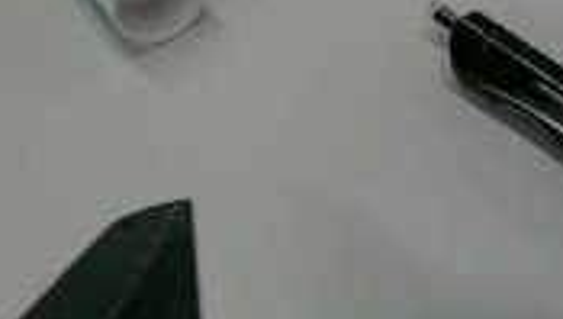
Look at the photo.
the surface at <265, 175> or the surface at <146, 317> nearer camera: The surface at <146, 317>.
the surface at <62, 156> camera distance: 0.177 m.
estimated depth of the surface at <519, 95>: 0.149 m.
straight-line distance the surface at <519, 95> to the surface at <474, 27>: 0.020 m.
